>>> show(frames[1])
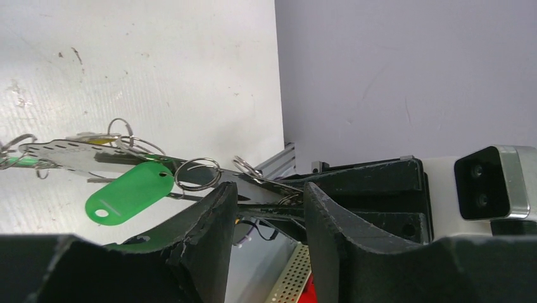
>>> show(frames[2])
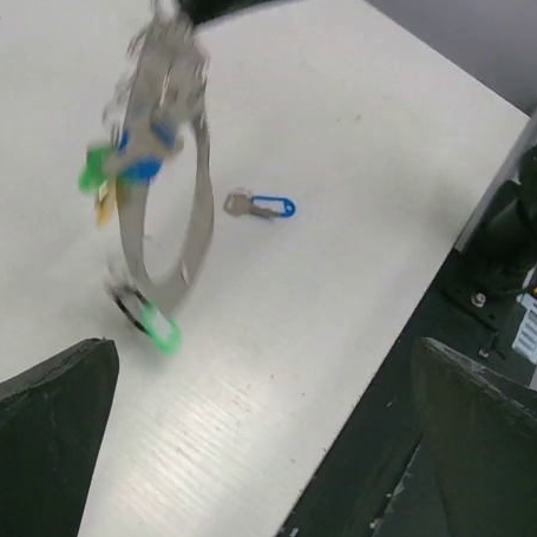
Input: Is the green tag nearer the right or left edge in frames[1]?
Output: Left.
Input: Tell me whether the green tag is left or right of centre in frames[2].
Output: Left.
